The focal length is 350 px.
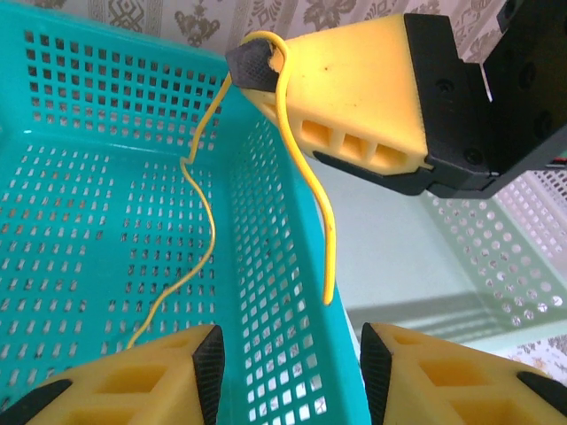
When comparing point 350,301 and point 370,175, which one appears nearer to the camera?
point 370,175

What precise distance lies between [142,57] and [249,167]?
13.5cm

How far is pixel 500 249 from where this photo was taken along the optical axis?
1.207 feet

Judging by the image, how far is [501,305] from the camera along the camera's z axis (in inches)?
14.39

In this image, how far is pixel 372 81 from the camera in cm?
10.6

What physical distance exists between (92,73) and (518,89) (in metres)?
0.326

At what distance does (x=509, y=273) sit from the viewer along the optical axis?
1.177 ft

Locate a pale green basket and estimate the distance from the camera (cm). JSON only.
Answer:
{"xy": [496, 257], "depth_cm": 37.1}

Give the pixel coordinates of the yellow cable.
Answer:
(330,266)

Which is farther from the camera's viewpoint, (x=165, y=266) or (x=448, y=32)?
(x=165, y=266)

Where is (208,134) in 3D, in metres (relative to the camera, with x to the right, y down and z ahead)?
(-0.081, -0.082, 0.359)

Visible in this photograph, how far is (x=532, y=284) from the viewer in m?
0.339

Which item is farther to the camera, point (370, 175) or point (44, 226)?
point (44, 226)

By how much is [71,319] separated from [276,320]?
140 millimetres

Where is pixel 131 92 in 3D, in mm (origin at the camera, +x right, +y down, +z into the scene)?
(-144, -112, 318)

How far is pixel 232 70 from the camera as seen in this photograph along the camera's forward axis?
104 mm

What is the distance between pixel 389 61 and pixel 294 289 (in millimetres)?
141

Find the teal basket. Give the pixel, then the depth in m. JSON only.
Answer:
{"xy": [267, 266], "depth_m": 0.247}

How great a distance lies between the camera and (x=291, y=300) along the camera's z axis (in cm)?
20.9

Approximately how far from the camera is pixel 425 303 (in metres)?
0.353
